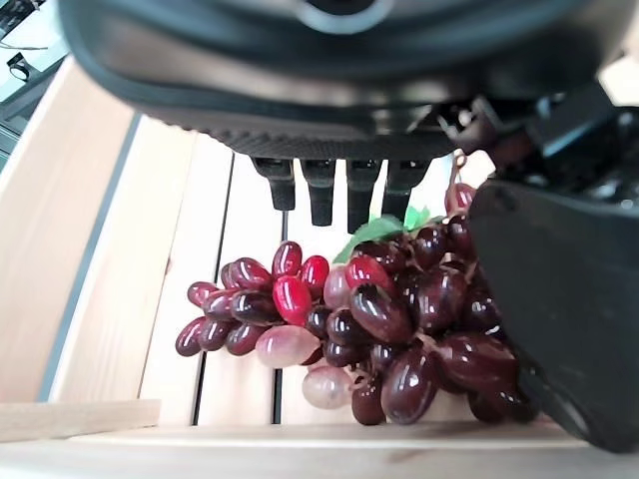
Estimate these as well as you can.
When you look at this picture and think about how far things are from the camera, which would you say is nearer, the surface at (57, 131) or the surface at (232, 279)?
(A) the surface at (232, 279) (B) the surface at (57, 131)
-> (A) the surface at (232, 279)
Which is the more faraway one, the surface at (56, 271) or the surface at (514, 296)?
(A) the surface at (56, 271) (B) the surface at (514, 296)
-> (A) the surface at (56, 271)
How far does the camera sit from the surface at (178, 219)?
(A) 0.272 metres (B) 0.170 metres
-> (A) 0.272 metres
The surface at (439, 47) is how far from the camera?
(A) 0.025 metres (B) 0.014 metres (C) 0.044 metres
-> (C) 0.044 metres
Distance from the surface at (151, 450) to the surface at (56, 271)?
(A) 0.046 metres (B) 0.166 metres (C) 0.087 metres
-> (B) 0.166 metres
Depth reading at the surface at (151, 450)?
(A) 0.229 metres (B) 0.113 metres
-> (B) 0.113 metres
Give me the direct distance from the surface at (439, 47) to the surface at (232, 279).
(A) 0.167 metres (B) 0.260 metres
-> (A) 0.167 metres
